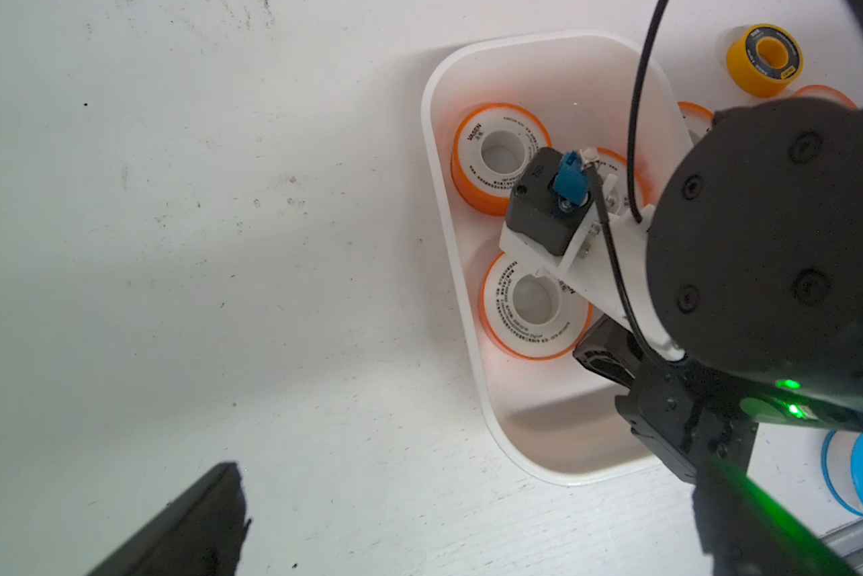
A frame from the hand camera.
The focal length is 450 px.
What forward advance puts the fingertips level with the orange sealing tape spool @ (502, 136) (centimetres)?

Roughly 24.8 centimetres

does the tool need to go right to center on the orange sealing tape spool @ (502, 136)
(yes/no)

Yes

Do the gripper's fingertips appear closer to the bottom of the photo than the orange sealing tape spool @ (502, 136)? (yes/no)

Yes

